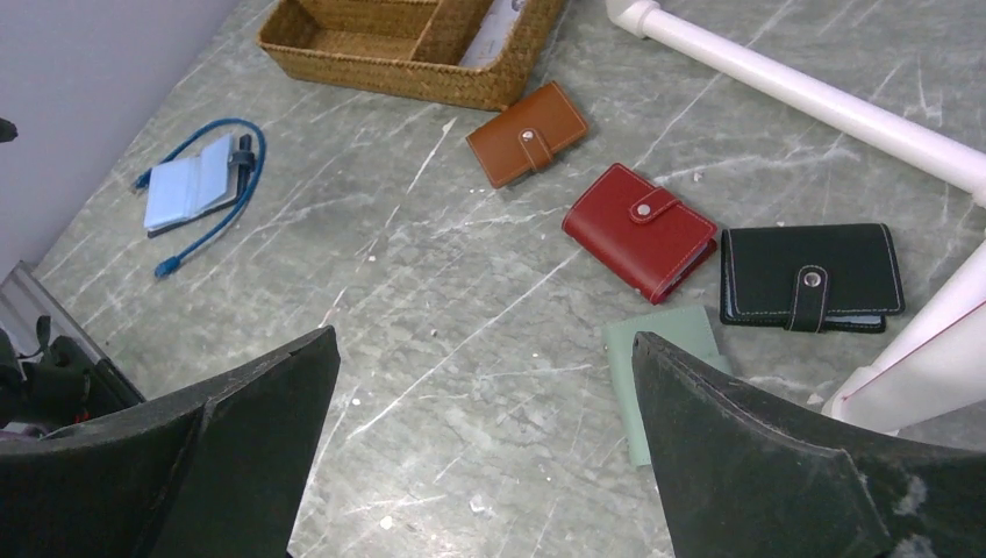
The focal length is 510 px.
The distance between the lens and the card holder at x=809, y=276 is 13.6 in.
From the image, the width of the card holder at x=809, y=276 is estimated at 3.0 in.
